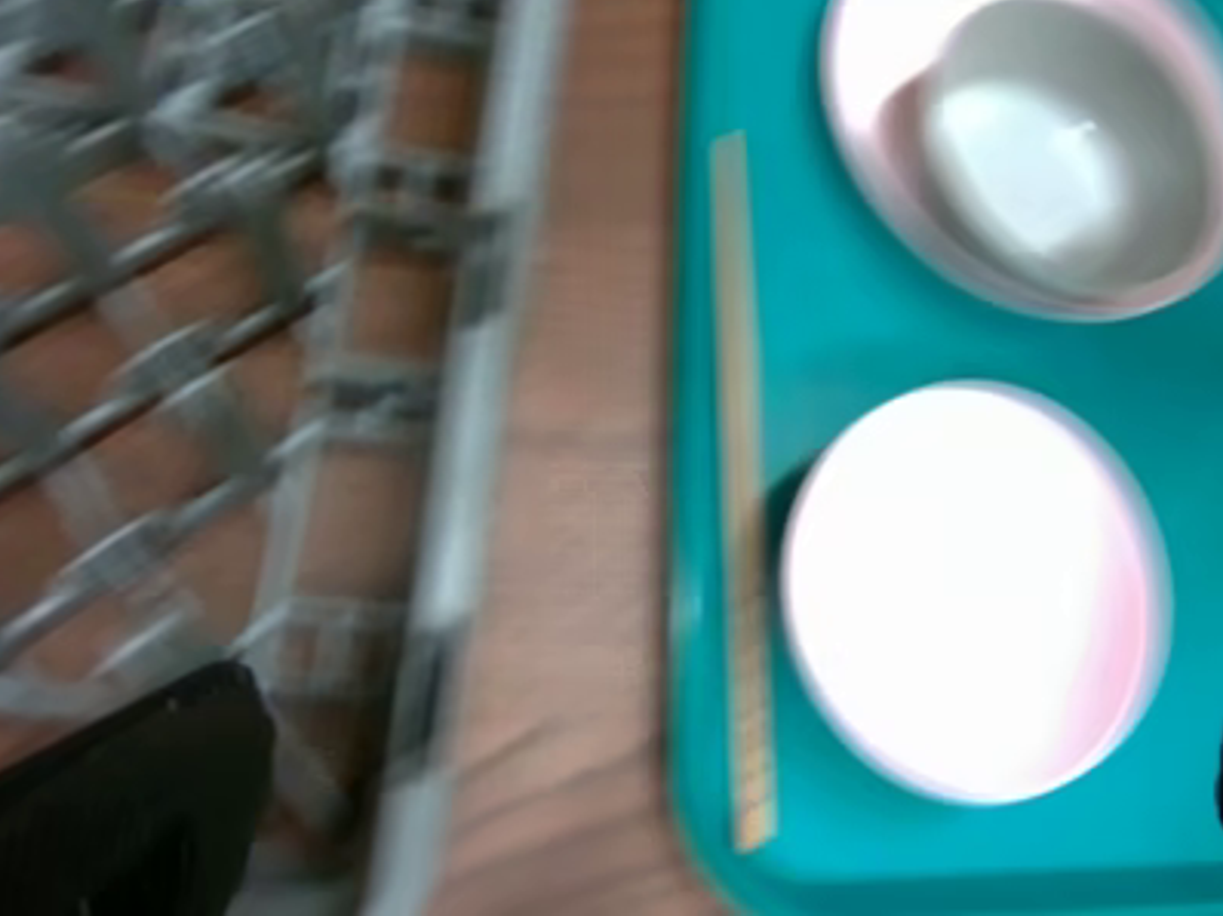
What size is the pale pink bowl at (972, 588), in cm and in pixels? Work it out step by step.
Physical span ≈ 12.1 cm
Edge pixels: (972, 382), (972, 803)
Apparent span = 803 − 382 = 421 px
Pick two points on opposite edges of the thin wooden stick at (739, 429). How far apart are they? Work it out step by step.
Physical span ≈ 23.9 cm
Edge pixels: (728, 137), (755, 846)
Apparent span = √((755 − 728)² + (846 − 137)²) = 710 px
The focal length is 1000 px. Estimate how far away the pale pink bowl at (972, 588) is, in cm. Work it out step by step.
Distance from the camera = focal length × physical span / apparent span = 1000 × 12.1 / 421 = 28.7 cm
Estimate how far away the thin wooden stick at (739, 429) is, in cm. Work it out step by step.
Distance from the camera = focal length × physical span / apparent span = 1000 × 23.9 / 710 = 33.7 cm
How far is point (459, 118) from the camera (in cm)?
34.1
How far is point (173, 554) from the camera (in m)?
0.27
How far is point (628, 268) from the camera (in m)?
0.35
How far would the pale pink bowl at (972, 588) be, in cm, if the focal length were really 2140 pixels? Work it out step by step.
Distance from the camera = focal length × physical span / apparent span = 2140 × 12.1 / 421 = 61.5 cm
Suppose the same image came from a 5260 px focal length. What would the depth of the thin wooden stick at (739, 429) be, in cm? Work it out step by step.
Distance from the camera = focal length × physical span / apparent span = 5260 × 23.9 / 710 = 177.1 cm
